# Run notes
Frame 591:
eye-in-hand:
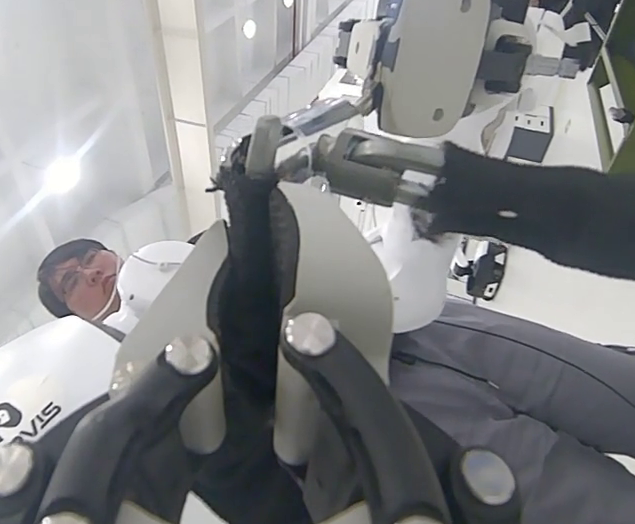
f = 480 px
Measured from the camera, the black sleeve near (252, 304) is 12.2 centimetres away.
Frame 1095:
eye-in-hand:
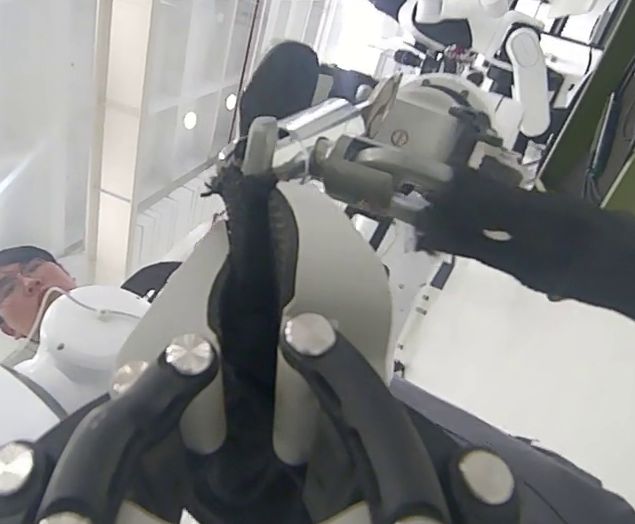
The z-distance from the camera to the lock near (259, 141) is 11.8 centimetres.
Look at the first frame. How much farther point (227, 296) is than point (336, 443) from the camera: 3.1 centimetres.
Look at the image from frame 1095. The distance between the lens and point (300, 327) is 9.1 centimetres.
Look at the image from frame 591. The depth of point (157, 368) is 8.1 centimetres.
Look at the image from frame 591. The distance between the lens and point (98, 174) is 493.4 centimetres.
